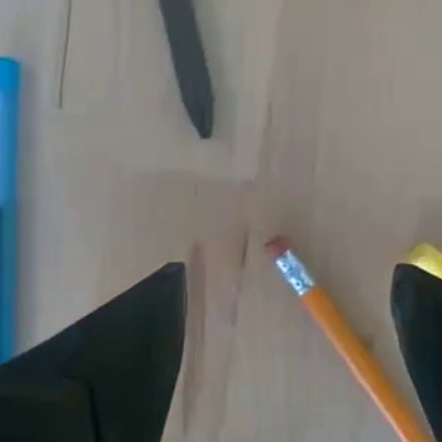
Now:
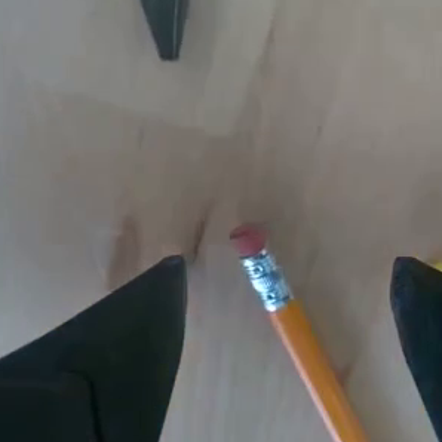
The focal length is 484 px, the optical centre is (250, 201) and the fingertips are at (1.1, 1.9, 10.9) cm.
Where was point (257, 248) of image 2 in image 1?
[282, 250]
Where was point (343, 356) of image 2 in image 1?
[366, 328]
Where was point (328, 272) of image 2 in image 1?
[343, 264]
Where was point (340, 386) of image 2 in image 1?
[368, 353]
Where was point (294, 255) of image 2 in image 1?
[312, 254]
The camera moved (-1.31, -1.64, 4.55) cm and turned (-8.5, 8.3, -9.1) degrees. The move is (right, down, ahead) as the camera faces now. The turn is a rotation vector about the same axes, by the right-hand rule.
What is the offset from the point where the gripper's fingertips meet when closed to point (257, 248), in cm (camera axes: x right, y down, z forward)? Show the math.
Same point in image 1: (282, 250)
Lens distortion: small
Corrected for the turn = (282, 250) rotated by (8.5, -8.3, 9.1) degrees = (210, 177)
Disparity in y = 177 - 248 = -71 px
Pixels from centre = 177 - 201 = -24 px
Depth = (focal length * move down - pixels from centre * move ahead) / disparity = (484 * (-1.64) - (-24) * 4.55) / (-71) = (-793.76 - (-109.2)) / (-71) = -684.56 / (-71) = 9.6 cm
Right of the camera = (x - centre x) * depth / focal length = (257 - 250) * 9.6 / 484 = 0.1 cm
Down from the camera = (y - centre y) * depth / focal length = (248 - 201) * 9.6 / 484 = 0.9 cm
From the fingertips = (right, down, depth) - fingertips = (0.1, 0.9, 9.6) - (1.1, 1.9, 10.9) = (-1.0, -1.0, -1.3) cm
Is that point where the fingertips would close? maybe
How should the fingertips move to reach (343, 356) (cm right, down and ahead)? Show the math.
Same point in image 1: (366, 328)
Lens distortion: small
Corrected for the turn = (366, 328) rotated by (8.5, -8.3, 9.1) degrees = (277, 262)
Disparity in y = 262 - 356 = -94 px
Pixels from centre = 262 - 201 = 61 px
Depth = (focal length * move down - pixels from centre * move ahead) / disparity = (484 * (-1.64) - 61 * 4.55) / (-94) = (-793.76 - 277.55) / (-94) = -1071.31 / (-94) = 11.4 cm
Right of the camera = (x - centre x) * depth / focal length = (343 - 250) * 11.4 / 484 = 2.2 cm
Down from the camera = (y - centre y) * depth / focal length = (356 - 201) * 11.4 / 484 = 3.7 cm
From the fingertips = (right, down, depth) - fingertips = (2.2, 3.7, 11.4) - (1.1, 1.9, 10.9) = (1.1, 1.8, 0.5) cm
Is that point where the fingertips would close? no
